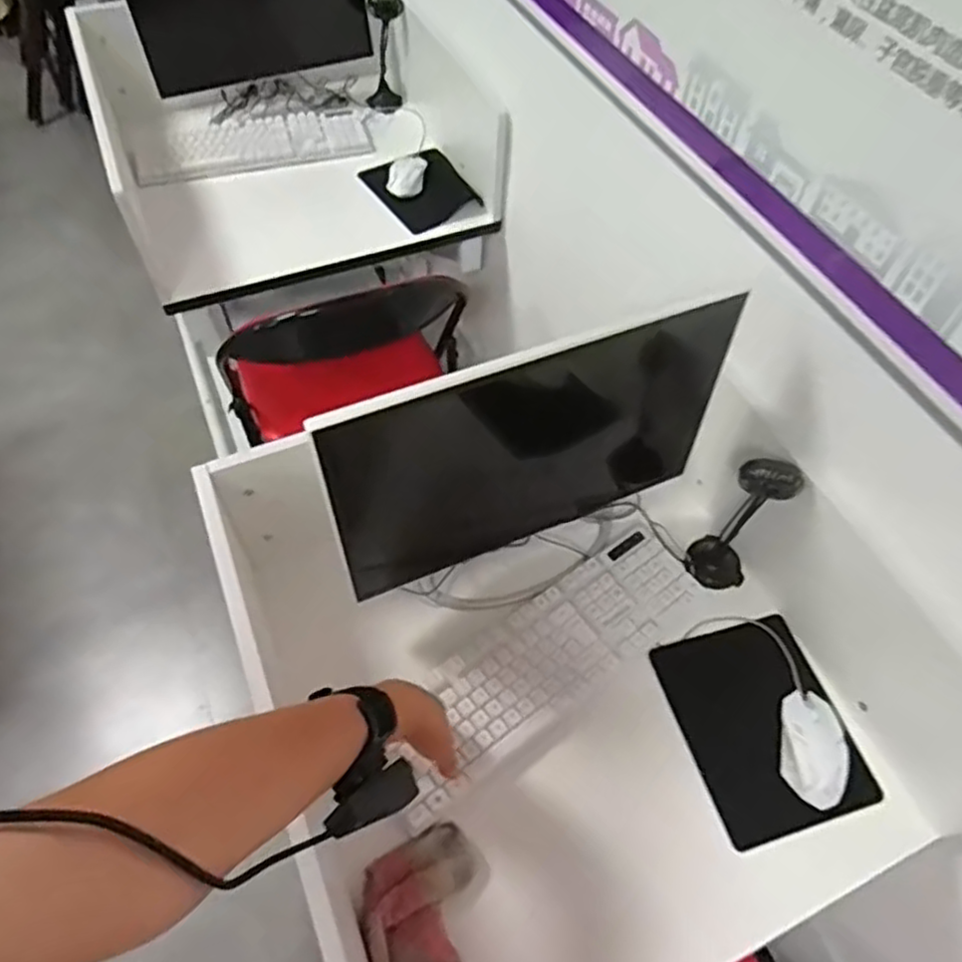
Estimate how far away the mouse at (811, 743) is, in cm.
77.6
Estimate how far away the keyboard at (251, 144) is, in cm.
125.2
